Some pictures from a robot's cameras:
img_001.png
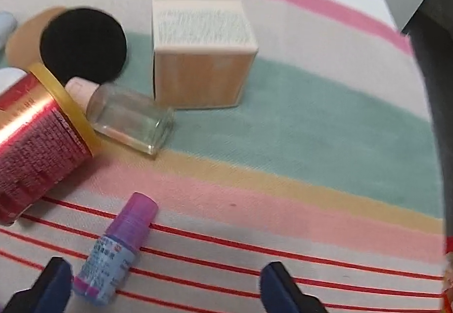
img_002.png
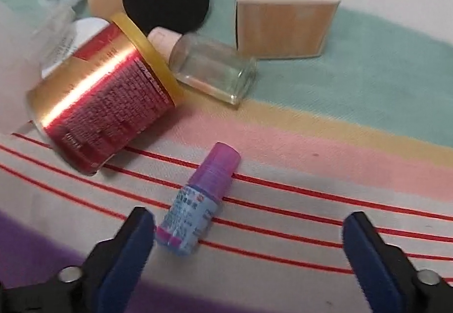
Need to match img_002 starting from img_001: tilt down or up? down
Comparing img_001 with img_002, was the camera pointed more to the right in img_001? yes
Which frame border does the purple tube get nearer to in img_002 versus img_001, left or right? right
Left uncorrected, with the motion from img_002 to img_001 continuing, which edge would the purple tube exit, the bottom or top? bottom
